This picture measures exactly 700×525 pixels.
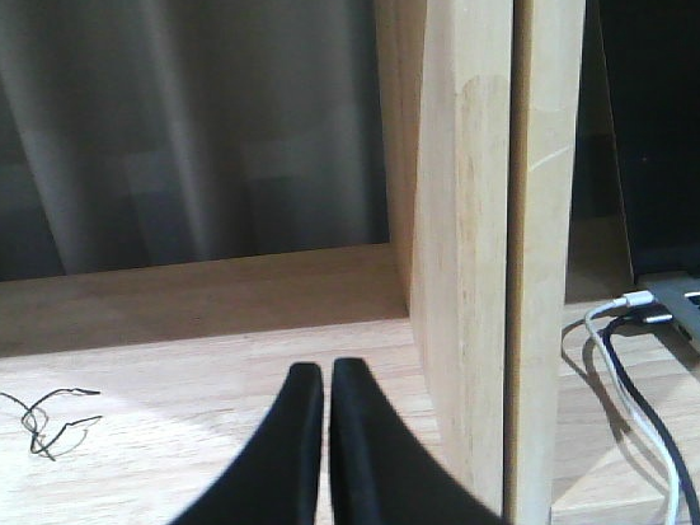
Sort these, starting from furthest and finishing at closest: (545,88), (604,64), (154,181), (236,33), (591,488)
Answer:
(154,181) → (236,33) → (604,64) → (591,488) → (545,88)

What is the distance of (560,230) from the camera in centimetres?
23.6

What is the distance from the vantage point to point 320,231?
0.644 meters

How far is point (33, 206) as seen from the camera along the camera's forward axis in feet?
2.023

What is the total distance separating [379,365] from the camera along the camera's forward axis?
0.402m

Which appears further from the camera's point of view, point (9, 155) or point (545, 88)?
point (9, 155)

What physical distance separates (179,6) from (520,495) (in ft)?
1.541

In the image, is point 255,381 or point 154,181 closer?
point 255,381

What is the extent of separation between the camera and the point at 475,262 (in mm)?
234

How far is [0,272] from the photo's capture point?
0.638m

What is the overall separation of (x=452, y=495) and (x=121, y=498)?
0.289 meters

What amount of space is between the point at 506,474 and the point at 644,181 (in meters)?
0.259

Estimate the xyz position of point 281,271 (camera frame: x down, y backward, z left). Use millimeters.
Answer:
(8, -536, 59)

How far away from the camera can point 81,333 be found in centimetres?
46.9

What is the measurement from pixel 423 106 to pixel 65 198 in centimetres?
44.5

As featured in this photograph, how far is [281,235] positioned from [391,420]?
558 mm

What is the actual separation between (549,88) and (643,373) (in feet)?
0.777

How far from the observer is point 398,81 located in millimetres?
393

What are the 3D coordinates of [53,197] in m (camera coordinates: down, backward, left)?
(-0.063, -0.601, 0.286)

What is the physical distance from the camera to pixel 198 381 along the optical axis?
40.1 centimetres

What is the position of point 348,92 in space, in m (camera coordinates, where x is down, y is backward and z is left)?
(-0.161, -0.590, 0.001)

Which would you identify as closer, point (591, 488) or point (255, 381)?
point (591, 488)

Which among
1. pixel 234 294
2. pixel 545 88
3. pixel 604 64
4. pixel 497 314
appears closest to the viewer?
pixel 545 88
